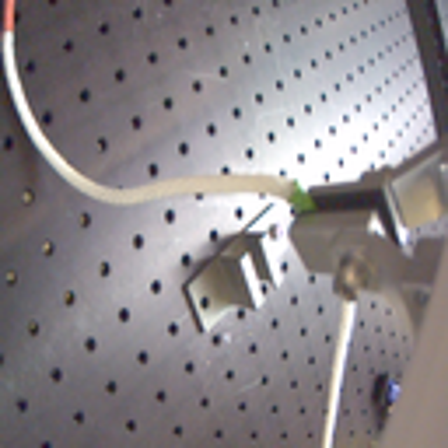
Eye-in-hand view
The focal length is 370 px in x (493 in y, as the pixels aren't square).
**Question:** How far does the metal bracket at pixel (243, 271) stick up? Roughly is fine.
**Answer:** It stands 1 inch high.

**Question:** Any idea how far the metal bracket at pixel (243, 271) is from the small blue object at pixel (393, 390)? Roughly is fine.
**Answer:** roughly 10 inches

